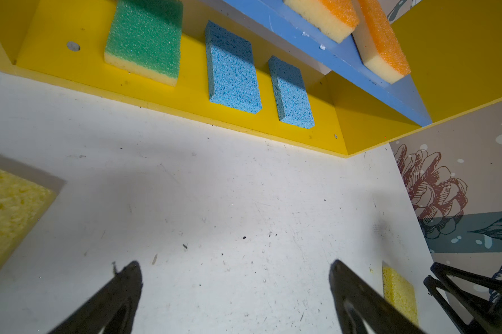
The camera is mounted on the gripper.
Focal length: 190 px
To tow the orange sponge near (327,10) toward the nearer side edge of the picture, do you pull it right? Yes.
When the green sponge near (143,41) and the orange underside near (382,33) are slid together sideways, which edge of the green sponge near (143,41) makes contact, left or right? Right.
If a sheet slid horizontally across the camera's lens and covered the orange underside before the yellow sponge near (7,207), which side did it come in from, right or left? Right.
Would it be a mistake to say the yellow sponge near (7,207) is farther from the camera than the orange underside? Yes.
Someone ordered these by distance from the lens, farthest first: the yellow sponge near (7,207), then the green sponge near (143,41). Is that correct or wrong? Wrong.
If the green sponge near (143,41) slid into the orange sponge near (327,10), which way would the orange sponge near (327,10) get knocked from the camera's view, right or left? Right.
